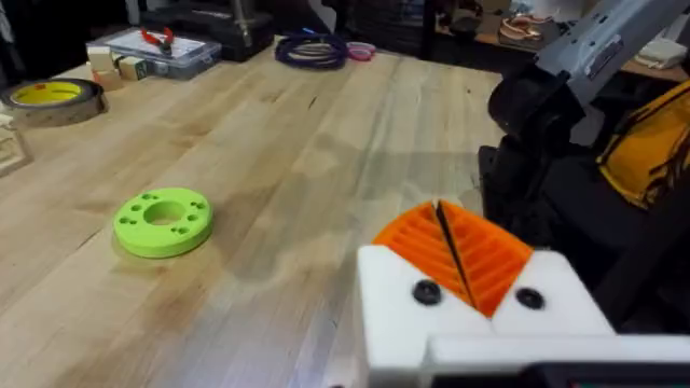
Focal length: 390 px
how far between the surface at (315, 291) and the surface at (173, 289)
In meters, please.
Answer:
0.121 meters.
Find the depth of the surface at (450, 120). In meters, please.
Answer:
0.665 meters.
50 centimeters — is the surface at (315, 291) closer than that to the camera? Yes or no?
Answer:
Yes.
